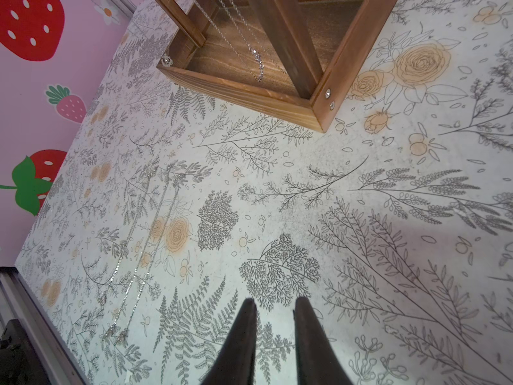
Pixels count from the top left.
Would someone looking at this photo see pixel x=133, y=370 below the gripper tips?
Yes
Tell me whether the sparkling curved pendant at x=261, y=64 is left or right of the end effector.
Left
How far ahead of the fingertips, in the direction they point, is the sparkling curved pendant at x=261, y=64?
25.1 centimeters
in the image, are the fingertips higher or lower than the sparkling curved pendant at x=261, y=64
Lower
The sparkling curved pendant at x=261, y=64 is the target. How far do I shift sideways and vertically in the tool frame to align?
Left: 1.8 centimeters and up: 9.6 centimeters
